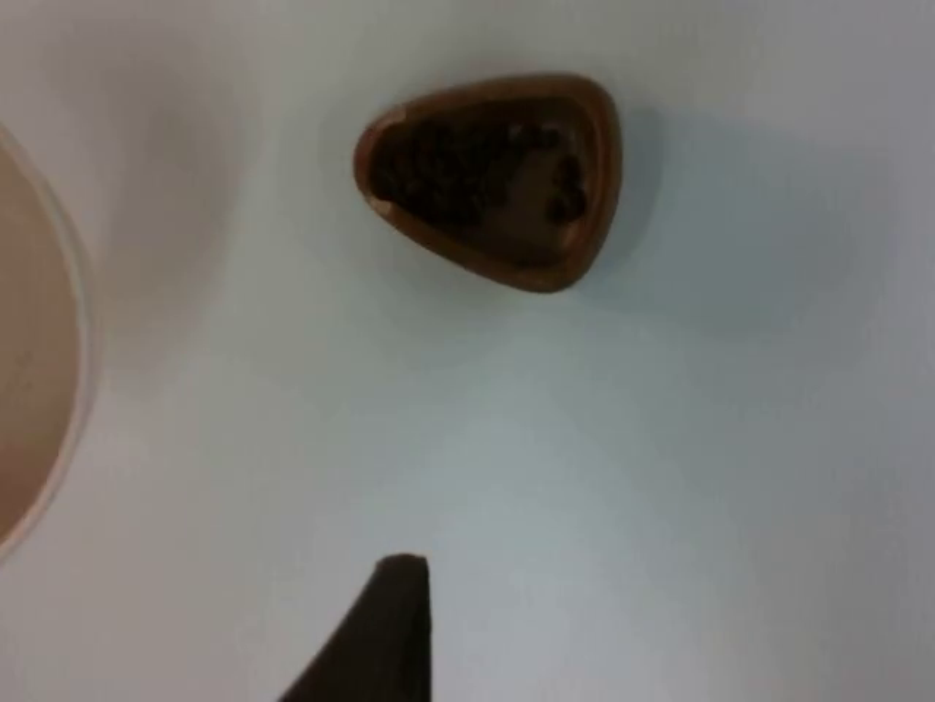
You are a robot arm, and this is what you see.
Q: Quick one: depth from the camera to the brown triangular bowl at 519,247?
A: 320 mm
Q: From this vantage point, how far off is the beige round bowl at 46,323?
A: 347 mm
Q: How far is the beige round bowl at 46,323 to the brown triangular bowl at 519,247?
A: 185 mm
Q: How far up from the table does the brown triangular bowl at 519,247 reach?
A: 22 mm
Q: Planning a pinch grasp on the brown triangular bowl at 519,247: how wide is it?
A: 91 mm
